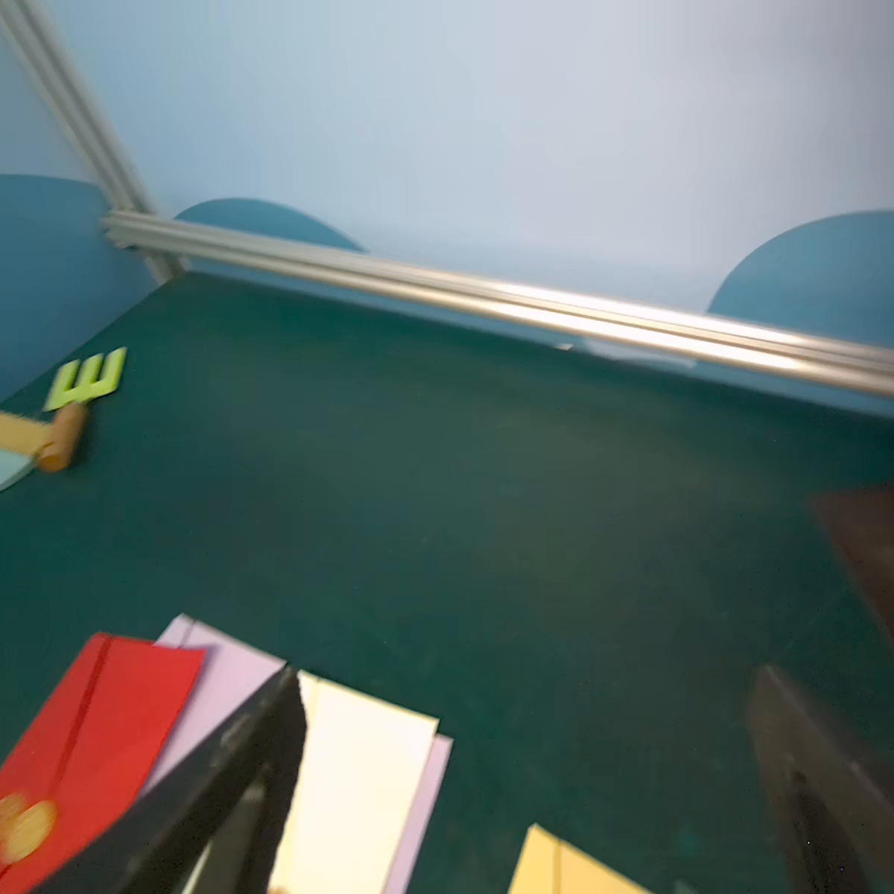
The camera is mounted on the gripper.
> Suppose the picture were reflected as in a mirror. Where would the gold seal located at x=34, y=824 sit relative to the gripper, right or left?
right
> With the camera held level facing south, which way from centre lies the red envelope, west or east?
east
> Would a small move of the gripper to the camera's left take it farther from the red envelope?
no
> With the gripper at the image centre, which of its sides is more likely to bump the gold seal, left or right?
left
